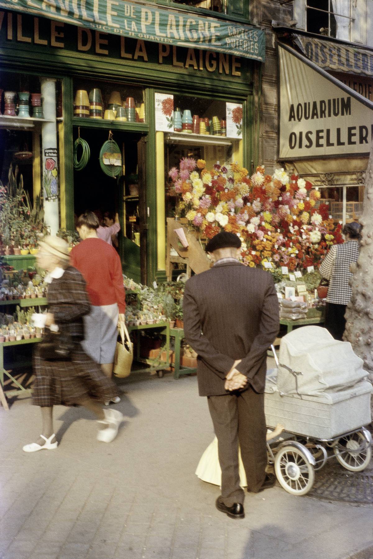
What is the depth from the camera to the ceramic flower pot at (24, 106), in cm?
831.2
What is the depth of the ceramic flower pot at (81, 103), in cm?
875.8
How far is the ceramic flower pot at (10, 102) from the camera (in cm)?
821.1
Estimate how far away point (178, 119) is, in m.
9.83
